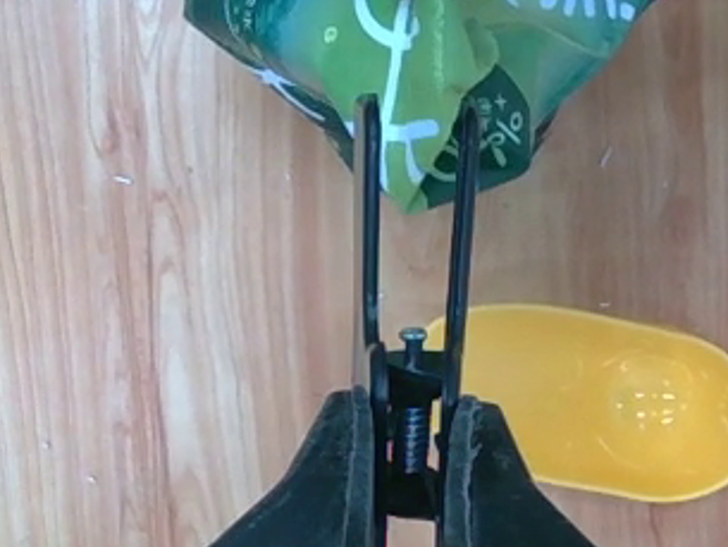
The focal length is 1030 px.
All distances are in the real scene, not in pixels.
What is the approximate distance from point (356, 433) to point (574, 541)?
0.133 ft

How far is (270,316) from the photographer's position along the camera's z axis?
37.4 centimetres

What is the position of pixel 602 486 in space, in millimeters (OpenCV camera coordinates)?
(81, 72, 339)

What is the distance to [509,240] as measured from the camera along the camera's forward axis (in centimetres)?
37.4

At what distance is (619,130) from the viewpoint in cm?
37.4

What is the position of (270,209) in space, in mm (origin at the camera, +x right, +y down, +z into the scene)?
(-33, -23, 372)

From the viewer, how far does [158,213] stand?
371 mm

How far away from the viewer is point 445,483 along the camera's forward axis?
10.9 centimetres

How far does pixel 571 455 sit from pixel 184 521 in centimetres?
14.3

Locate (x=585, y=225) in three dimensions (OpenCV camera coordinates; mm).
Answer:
(82, -17, 375)

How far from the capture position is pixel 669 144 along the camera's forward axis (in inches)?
14.75

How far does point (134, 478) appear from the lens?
37.5 cm

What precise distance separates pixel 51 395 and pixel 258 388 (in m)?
0.075

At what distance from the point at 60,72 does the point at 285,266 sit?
0.104 metres

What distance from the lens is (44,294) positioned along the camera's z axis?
1.219 ft

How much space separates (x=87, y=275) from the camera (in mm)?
372
